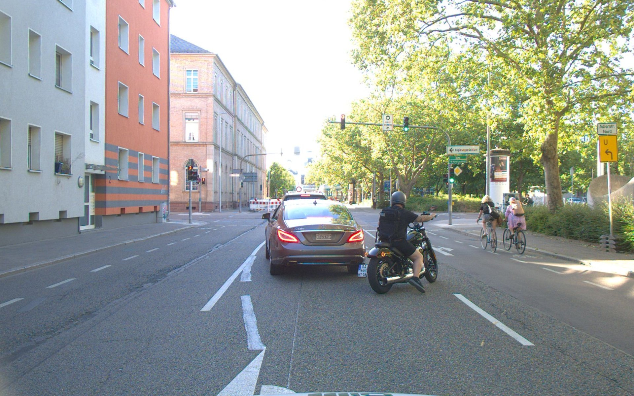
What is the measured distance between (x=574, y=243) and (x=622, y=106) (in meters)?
6.99

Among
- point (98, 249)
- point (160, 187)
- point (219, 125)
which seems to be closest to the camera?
point (98, 249)

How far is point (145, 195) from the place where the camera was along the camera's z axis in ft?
88.6

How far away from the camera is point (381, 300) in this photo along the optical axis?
7.85m

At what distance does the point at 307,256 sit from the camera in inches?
372

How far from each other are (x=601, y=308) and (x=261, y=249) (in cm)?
973

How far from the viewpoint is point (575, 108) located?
84.7 feet

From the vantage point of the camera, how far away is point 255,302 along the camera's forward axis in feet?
25.1

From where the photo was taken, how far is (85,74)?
19690 mm

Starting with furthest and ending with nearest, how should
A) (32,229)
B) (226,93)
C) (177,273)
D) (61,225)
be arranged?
(226,93)
(61,225)
(32,229)
(177,273)

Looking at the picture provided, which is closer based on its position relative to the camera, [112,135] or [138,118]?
[112,135]

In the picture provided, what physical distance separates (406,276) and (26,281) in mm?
7004

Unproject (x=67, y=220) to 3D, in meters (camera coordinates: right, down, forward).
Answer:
(-8.91, 0.85, 18.68)

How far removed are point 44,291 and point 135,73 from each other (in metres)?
18.3

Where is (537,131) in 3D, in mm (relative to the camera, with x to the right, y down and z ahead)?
(8222, -2314, 20359)

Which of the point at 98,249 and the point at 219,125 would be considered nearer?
the point at 98,249

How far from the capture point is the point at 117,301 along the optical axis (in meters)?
8.07

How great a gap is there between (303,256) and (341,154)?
6800 cm

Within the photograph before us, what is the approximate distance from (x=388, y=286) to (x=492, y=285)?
212cm

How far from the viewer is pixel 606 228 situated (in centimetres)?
1583

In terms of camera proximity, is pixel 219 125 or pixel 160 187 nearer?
pixel 160 187

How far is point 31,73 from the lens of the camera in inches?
651

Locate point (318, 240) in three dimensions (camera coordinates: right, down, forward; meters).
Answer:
(-0.07, 0.78, 9.66)
